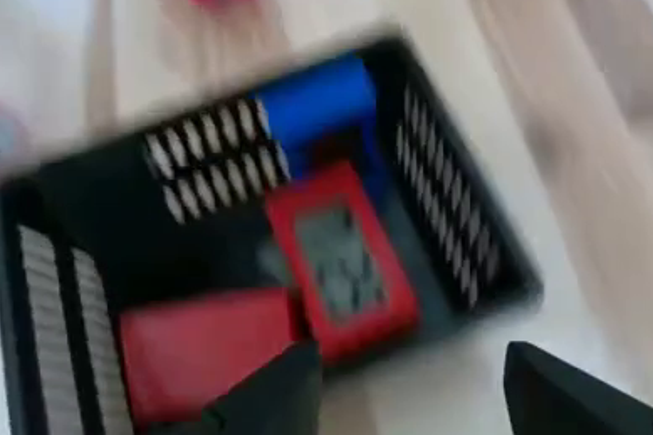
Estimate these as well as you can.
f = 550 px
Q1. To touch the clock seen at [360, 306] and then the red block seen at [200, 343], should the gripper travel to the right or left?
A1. left

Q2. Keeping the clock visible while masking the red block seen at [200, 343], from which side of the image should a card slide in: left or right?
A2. left

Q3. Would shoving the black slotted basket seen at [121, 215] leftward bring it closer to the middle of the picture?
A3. no

